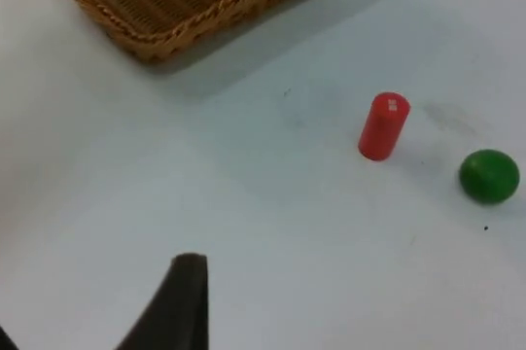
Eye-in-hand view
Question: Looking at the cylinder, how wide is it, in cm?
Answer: About 2.9 centimetres.

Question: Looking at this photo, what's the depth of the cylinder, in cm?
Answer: That's 47.2 centimetres.

